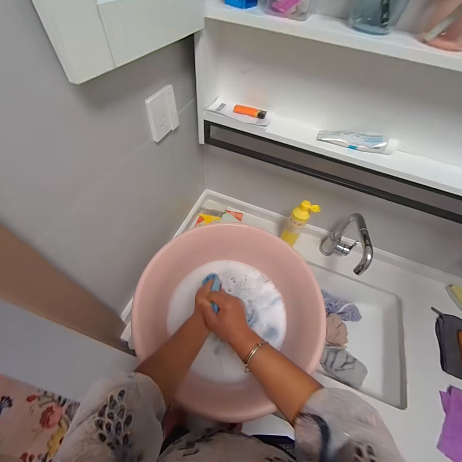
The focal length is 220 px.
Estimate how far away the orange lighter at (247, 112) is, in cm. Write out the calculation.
Edge pixels: (233, 108), (266, 115)
Actual span ≈ 8.3 cm
Span in the image = √((266 − 233)² + (115 − 108)²) = 34 px
Distance from the camera = focal length × actual span / span in the image = 220 × 8.3 / 34 = 53.7 cm
